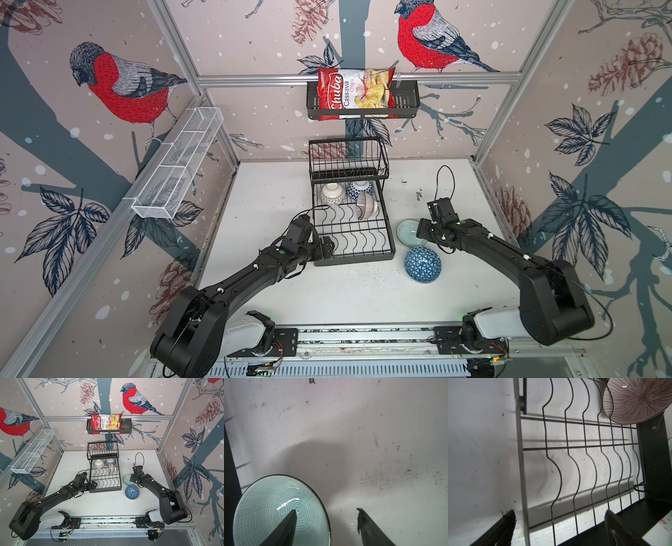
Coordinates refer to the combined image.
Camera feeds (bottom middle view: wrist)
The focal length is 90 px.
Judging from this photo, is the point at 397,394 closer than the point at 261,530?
No

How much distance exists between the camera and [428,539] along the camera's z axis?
0.144 metres

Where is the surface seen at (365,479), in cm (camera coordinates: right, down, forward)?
(4.4, 2.5, 15.0)

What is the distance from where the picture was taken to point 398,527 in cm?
14.6

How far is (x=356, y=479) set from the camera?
0.150 m

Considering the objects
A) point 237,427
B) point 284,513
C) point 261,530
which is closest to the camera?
point 261,530

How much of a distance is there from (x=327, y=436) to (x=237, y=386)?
0.679ft

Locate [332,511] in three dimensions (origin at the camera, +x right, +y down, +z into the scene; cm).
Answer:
(-0.7, 7.3, 15.1)

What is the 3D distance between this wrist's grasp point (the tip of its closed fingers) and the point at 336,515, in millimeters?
64

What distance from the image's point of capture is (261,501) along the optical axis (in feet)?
0.377

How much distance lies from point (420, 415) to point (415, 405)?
0.015m

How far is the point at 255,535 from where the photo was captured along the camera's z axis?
0.348 ft

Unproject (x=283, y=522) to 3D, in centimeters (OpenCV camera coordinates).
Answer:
(-4.2, 4.6, 7.3)

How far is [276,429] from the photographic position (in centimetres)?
15.9

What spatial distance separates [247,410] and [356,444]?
0.211 metres

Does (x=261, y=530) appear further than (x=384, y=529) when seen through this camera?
No

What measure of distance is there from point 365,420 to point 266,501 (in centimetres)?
18.2

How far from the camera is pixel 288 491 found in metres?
0.138

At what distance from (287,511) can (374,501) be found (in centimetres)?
13.5

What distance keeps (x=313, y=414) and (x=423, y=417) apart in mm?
166

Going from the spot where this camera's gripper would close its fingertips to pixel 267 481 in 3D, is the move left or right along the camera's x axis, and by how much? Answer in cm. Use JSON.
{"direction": "left", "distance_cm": 7.2}

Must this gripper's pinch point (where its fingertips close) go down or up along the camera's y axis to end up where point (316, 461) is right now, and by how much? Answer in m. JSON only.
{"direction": "up", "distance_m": 0.050}

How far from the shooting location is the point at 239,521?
0.315 feet

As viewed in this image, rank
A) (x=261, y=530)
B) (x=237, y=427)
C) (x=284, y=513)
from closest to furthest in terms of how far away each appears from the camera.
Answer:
1. (x=261, y=530)
2. (x=284, y=513)
3. (x=237, y=427)

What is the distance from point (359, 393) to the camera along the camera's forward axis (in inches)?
6.08

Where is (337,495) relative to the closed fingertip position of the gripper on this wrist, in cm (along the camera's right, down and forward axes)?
(1.1, 0.1, 5.6)
